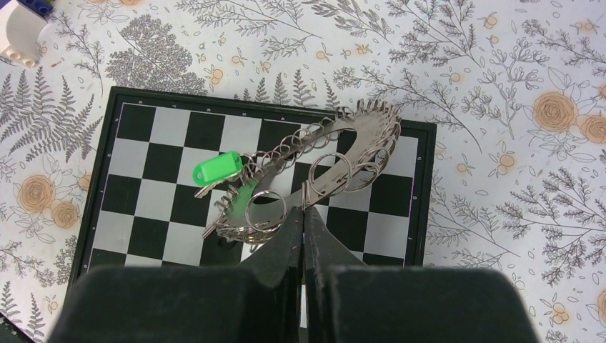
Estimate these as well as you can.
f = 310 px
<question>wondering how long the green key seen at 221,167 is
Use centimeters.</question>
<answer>approximately 4.7 cm</answer>
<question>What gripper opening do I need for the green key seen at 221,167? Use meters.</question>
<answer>approximately 0.021 m</answer>
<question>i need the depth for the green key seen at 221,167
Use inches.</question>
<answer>approximately 10.8 in</answer>
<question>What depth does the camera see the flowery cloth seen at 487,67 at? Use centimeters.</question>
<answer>approximately 30.1 cm</answer>
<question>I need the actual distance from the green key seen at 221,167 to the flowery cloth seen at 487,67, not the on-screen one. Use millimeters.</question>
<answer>approximately 272 mm</answer>
